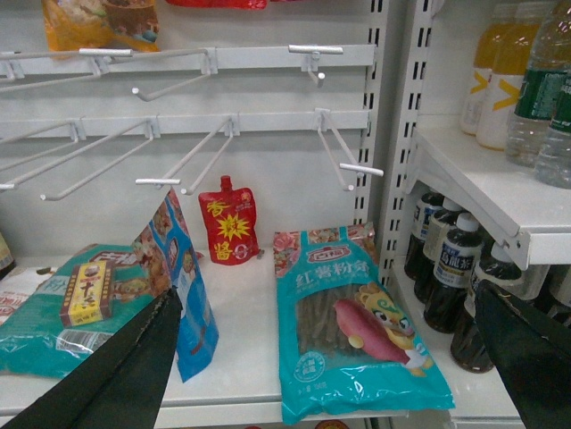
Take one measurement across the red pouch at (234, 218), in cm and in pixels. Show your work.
True size ≈ 9.3 cm
Opposite edges: (205, 225), (255, 214)
Apparent size = √((255 - 205)² + (225 - 214)²) = 51 px
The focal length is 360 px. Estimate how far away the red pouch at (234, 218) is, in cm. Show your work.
Depth = focal length × true size / apparent size = 360 × 9.3 / 51 = 65.6 cm
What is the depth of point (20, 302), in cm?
60.5
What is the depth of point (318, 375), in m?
0.44
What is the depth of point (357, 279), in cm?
57.6
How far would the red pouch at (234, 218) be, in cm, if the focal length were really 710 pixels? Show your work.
Depth = focal length × true size / apparent size = 710 × 9.3 / 51 = 129.5 cm
